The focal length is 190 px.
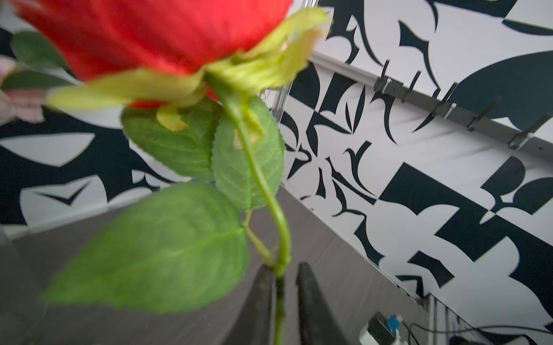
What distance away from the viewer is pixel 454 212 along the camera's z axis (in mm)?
508

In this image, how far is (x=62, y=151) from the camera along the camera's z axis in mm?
380

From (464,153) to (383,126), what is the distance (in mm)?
196

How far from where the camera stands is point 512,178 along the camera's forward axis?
43.4 centimetres

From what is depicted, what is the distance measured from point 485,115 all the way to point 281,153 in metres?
0.57

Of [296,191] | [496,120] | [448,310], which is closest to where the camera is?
[496,120]

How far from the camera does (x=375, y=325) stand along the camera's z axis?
29.0 cm

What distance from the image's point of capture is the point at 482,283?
501mm

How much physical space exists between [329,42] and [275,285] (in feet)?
2.29

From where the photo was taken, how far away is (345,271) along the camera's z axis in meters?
0.55

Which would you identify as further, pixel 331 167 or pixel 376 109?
pixel 331 167

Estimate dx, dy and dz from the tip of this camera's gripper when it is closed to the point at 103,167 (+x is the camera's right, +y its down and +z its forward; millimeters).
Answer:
(-415, -45, 350)

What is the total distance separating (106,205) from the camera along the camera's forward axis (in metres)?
0.48

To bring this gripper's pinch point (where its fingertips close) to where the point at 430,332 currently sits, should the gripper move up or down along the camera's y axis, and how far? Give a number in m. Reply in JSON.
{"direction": "down", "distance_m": 0.342}

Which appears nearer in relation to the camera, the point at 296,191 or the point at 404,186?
the point at 404,186

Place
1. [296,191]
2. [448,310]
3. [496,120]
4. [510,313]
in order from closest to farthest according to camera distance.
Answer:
[496,120]
[510,313]
[448,310]
[296,191]

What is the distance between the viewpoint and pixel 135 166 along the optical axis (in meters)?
0.50

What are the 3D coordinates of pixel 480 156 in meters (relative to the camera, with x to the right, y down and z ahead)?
(0.468, -0.018, 0.459)

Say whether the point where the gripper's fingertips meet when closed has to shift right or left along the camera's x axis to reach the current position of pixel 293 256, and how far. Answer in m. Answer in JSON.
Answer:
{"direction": "right", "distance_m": 0.029}

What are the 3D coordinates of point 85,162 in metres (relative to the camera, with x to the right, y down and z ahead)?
(-0.426, -0.005, 0.414)

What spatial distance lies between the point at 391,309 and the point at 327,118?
1.799ft

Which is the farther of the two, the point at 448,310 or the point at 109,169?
the point at 448,310

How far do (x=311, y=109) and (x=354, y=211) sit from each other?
0.38m

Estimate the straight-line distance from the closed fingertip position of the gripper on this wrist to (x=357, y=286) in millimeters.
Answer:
537

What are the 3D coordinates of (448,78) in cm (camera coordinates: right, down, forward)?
(40.1, -19.7, 46.8)

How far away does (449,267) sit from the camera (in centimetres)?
53.9

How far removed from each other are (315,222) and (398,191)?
27.6 cm
